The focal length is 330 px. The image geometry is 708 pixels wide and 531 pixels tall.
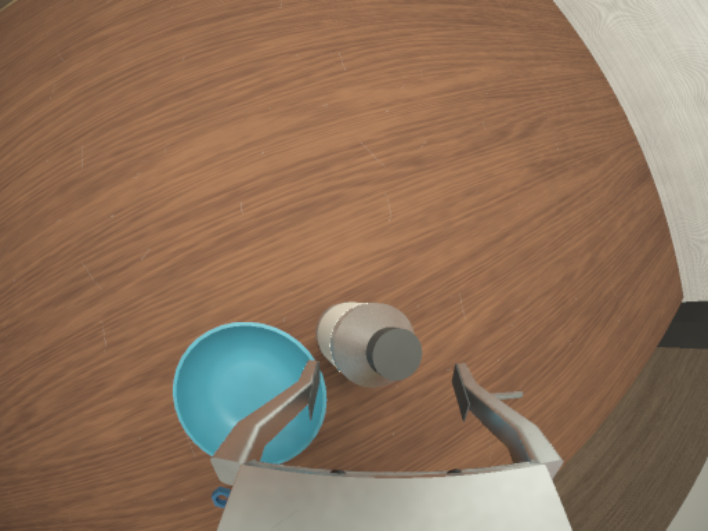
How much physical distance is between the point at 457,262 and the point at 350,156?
6.12 inches

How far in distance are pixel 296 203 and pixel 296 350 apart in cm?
13.3

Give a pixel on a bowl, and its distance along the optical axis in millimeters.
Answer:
(242,385), 269 millimeters

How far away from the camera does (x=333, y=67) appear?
1.076 feet

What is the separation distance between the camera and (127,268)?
25.5cm

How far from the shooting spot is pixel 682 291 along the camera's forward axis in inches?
19.97

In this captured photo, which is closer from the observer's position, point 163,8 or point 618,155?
point 163,8

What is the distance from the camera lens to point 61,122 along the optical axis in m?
0.242

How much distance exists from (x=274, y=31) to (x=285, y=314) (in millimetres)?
324

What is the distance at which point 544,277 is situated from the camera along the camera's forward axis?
0.371 metres

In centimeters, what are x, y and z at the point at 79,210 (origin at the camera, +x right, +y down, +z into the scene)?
(-27.2, -5.4, 24.5)

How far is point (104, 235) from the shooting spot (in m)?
0.251

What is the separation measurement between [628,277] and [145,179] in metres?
0.699

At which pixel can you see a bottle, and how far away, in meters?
(362,346), 0.193 meters

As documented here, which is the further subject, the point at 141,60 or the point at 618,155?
the point at 618,155

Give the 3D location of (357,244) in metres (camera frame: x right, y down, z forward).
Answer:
(0.003, -0.020, 0.313)

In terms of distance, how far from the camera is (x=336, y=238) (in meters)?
0.309

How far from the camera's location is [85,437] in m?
0.221

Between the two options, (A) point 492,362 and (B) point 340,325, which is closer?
(B) point 340,325

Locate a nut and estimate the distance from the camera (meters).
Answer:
(217,499), 0.246 meters
